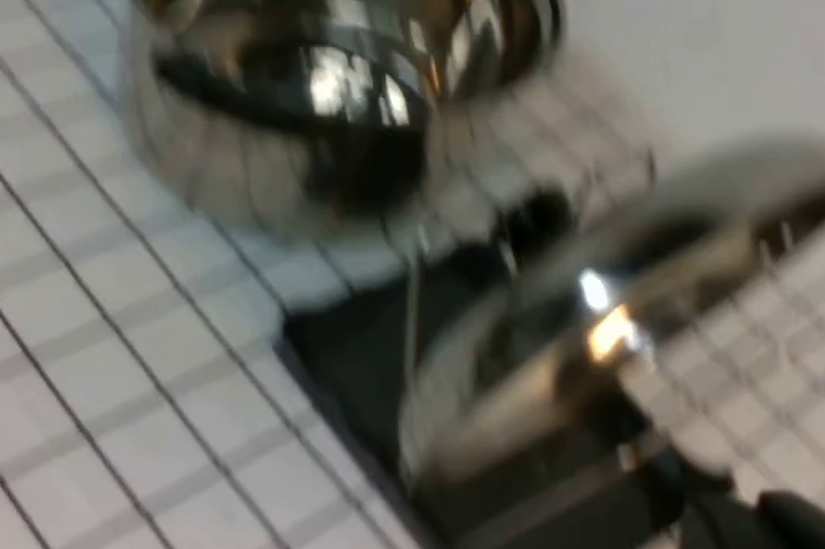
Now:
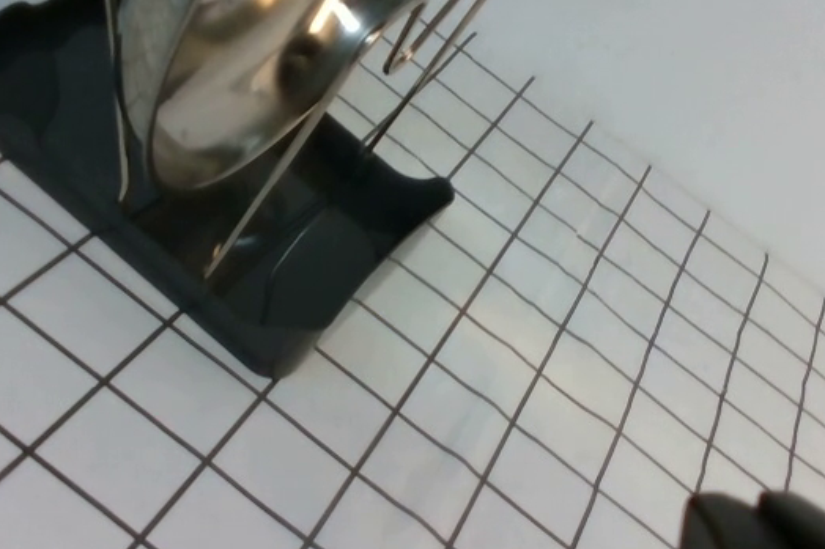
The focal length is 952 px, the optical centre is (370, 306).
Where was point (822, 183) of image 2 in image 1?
out of view
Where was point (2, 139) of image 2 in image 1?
[322, 414]
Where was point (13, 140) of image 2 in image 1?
[330, 418]
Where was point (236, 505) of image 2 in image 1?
out of view
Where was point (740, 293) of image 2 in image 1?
out of view
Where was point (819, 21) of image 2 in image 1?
out of view
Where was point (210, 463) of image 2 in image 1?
out of view
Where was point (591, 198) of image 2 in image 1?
out of view
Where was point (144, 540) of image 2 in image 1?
out of view
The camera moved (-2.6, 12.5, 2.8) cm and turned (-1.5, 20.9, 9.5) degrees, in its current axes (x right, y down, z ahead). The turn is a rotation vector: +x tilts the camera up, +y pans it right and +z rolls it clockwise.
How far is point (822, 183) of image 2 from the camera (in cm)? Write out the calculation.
Same point in image 1: out of view, so can't triangulate
Depth by eye ≈ 61.3 cm
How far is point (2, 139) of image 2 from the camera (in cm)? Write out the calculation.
Same point in image 1: (322, 414)
Lens distortion: small
Corrected for the turn = (322, 414) rotated by (1.5, -20.9, -9.5) degrees = (-28, 435)
Disparity in y = 435 - 139 = 296 px
Pixels from centre = 435 - 306 = 129 px
Depth = (focal length · move down - pixels from centre · move ahead) / disparity = (952 · 12.5 - 129 · 2.8) / 296 = (11900 - 361.2) / 296 = 11538.8 / 296 = 39.0 cm
